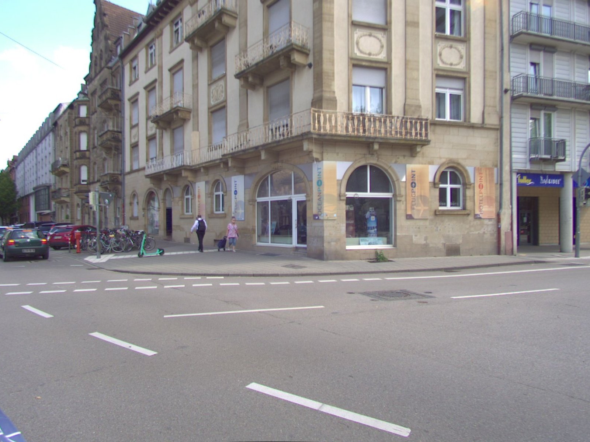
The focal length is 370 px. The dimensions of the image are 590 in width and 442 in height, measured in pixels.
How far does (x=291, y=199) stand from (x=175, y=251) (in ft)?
28.0

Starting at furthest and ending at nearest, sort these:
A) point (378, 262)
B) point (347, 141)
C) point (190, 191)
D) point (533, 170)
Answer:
point (190, 191) → point (533, 170) → point (378, 262) → point (347, 141)

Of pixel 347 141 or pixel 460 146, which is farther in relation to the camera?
pixel 460 146

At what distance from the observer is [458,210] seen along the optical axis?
16493mm

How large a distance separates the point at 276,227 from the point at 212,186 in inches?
194

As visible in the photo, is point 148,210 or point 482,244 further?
point 148,210

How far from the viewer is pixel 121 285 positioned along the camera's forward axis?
33.2ft

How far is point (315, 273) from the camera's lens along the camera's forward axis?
12.5 metres

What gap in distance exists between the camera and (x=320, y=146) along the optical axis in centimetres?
1417

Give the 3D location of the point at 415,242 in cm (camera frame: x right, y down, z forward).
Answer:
(497, 86, 1554)

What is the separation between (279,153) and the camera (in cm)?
1564

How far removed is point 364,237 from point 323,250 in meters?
4.58

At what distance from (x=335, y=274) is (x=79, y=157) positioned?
3764cm

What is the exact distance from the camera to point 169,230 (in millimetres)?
25405

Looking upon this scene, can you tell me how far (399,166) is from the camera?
50.3ft

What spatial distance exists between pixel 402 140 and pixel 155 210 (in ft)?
63.2

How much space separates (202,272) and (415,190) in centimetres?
912

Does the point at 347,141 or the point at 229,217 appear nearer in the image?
the point at 347,141

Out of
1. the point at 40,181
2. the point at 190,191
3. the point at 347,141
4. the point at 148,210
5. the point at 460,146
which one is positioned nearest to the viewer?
the point at 347,141

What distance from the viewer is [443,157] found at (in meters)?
16.0

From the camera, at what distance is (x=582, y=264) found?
1552cm

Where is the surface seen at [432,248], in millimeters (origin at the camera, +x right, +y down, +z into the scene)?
(5756, 1142, 15799)

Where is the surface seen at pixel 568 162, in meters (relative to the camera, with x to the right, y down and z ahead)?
(13.25, -2.77, 18.67)
